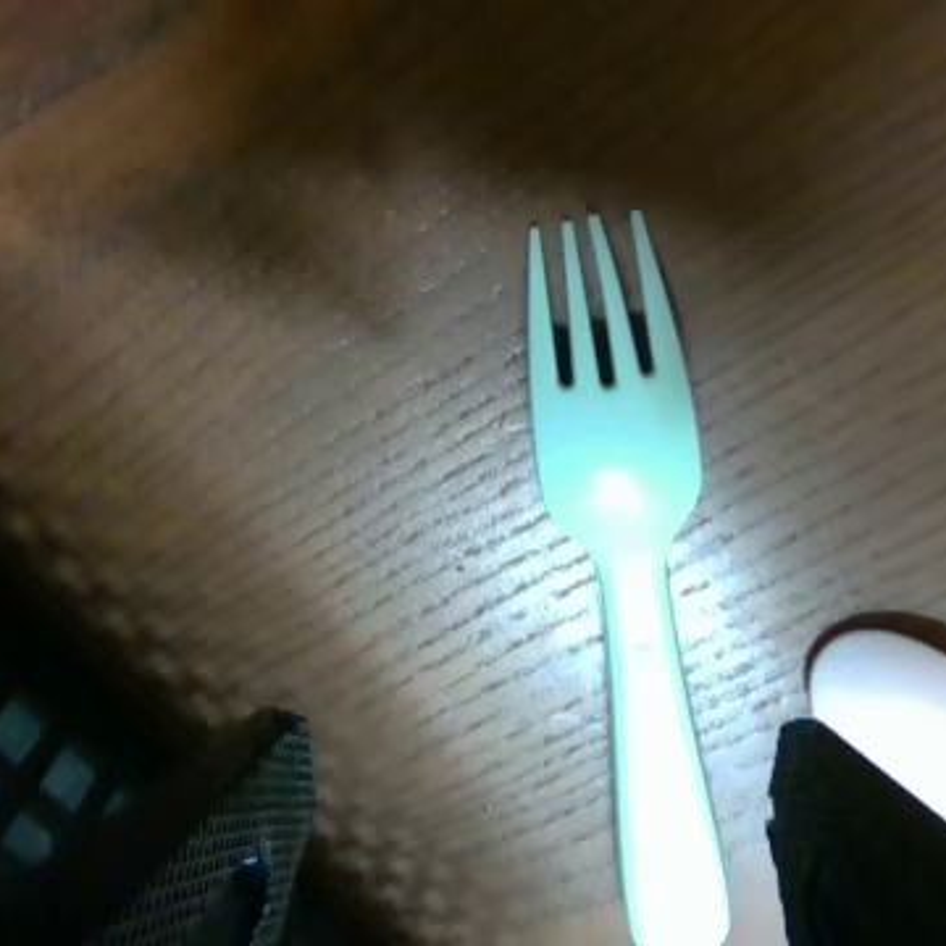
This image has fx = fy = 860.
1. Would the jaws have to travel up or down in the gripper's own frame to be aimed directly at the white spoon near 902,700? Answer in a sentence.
In the gripper's frame, pointing straight at the white spoon near 902,700 requires the gripper to move down.
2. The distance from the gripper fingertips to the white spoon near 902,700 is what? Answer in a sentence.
Distance from the claw tips to the white spoon near 902,700 is estimated at 99 mm.
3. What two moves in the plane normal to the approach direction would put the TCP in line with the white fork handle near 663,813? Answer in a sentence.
In its own frame, the gripper should go toward the white fork handle near 663,813 by 26 mm to the right and 68 mm down.
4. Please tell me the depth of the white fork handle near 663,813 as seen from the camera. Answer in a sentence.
The white fork handle near 663,813 sits 178 mm from the camera.
